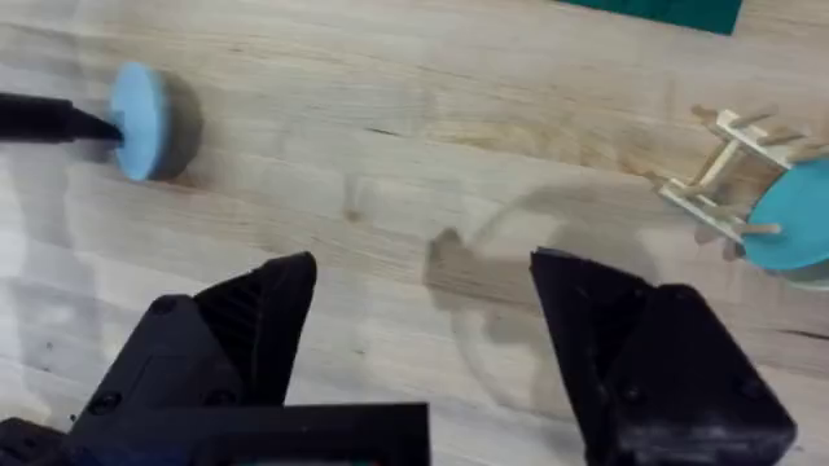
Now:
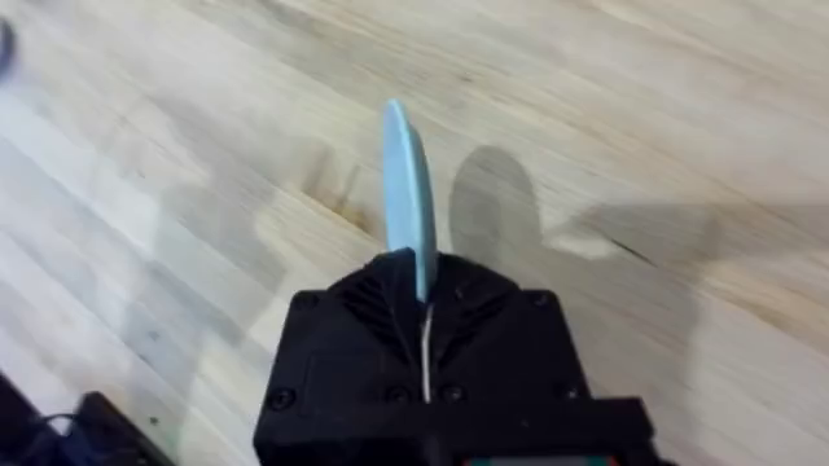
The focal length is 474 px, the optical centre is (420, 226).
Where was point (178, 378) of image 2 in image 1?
[81, 372]
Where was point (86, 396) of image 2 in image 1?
[2, 425]
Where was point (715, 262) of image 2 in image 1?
[437, 119]
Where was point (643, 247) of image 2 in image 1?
[391, 127]
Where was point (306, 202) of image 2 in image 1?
[145, 184]
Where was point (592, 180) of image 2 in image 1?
[345, 92]
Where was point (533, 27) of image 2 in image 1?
out of view
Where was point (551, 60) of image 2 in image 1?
[290, 18]
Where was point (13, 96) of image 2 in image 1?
out of view
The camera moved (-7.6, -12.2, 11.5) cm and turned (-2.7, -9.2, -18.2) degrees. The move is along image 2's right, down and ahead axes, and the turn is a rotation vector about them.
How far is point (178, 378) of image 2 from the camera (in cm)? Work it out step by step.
Same point in image 1: (81, 372)
Lens distortion: small
Without the rotation = (81, 372) rotated by (2.7, 9.2, 18.2) degrees = (165, 246)
Disparity in y = 246 - 378 = -132 px
Pixels from centre = 246 - 226 = 20 px
Depth = (focal length * move down - pixels from centre * move ahead) / disparity = (474 * (-12.2) - 20 * 11.5) / (-132) = (-5782.8 - 230) / (-132) = -6012.8 / (-132) = 45.6 cm
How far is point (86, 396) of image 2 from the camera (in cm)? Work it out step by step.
Same point in image 1: (2, 425)
Lens distortion: small
Without the rotation = (2, 425) rotated by (2.7, 9.2, 18.2) degrees = (93, 267)
Disparity in y = 267 - 396 = -129 px
Pixels from centre = 267 - 226 = 41 px
Depth = (focal length * move down - pixels from centre * move ahead) / disparity = (474 * (-12.2) - 41 * 11.5) / (-129) = (-5782.8 - 471.5) / (-129) = -6254.3 / (-129) = 48.5 cm
